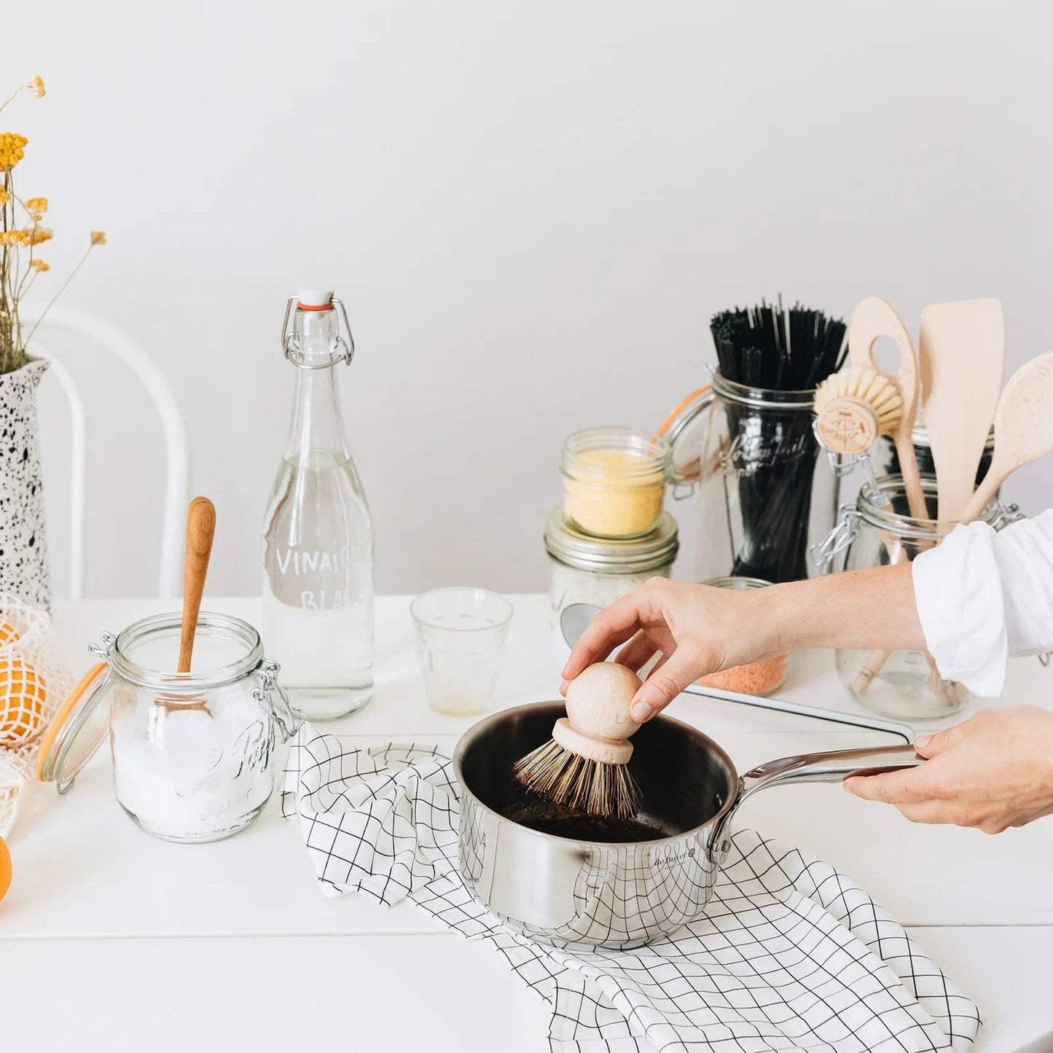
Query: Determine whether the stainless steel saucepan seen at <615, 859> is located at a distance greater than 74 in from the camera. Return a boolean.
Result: false
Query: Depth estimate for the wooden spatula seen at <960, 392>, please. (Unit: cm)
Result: Depth: 141.5 cm.
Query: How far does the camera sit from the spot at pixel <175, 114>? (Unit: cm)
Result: About 196.2 cm from the camera.
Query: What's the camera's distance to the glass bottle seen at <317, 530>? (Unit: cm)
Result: The depth is 138.2 cm.
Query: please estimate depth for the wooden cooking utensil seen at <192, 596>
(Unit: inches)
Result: The wooden cooking utensil seen at <192, 596> sits about 47.9 in away.
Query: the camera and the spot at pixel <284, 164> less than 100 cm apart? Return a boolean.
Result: false
